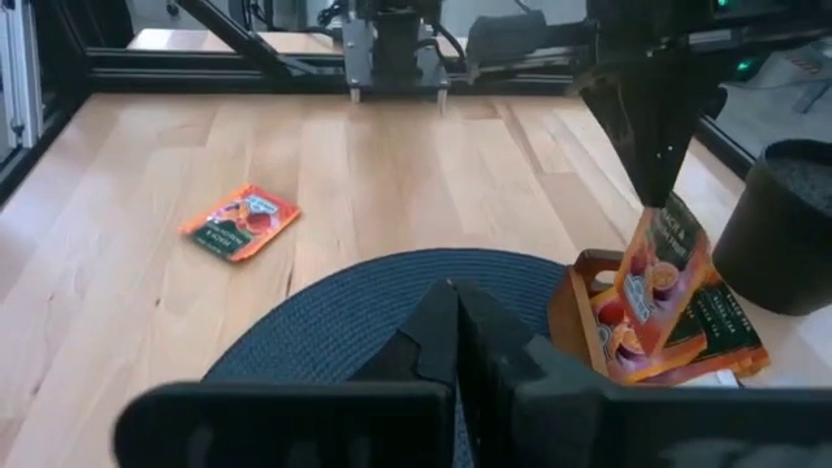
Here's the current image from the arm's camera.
1. Is the width of the orange tea sachet near 232,229 above 6 cm?
Yes.
2. Please report the distance between the lens and the orange tea sachet near 232,229. (in cm) No need to be exact. Digits only.
34
